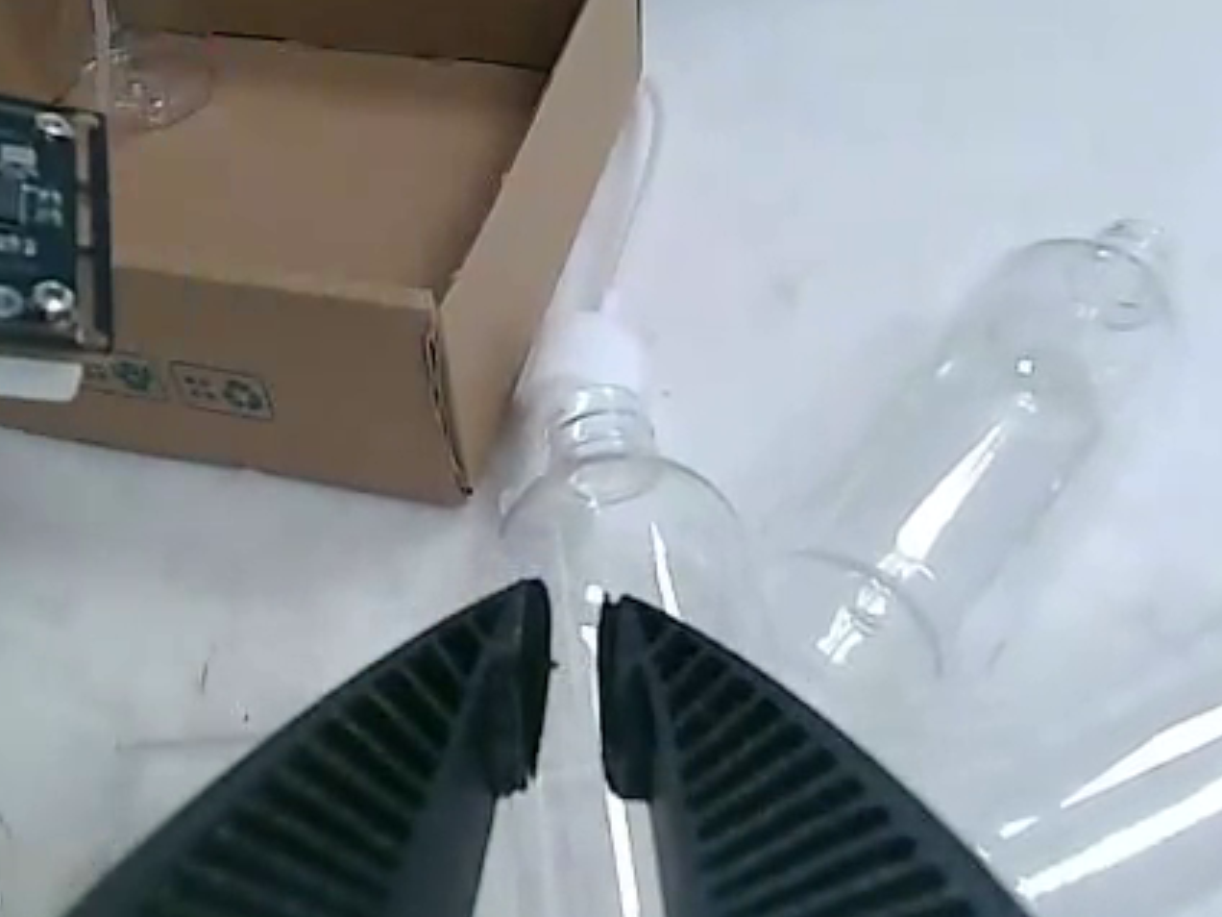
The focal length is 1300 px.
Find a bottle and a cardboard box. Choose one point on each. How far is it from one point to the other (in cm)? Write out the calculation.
Bottle: at (909, 529), depth ≈ 27.1 cm
Cardboard box: at (341, 243), depth ≈ 34.8 cm
Difference across the image ≈ 15.2 cm
Depth difference = 34.8 − 27.1 = 7.7 cm
Total distance = √(difference across the image² + depth difference²) = √(15.2² + 7.7²) = 17.0 cm
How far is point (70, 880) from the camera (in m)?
0.22
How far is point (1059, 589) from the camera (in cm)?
26.4
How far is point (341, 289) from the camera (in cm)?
23.0
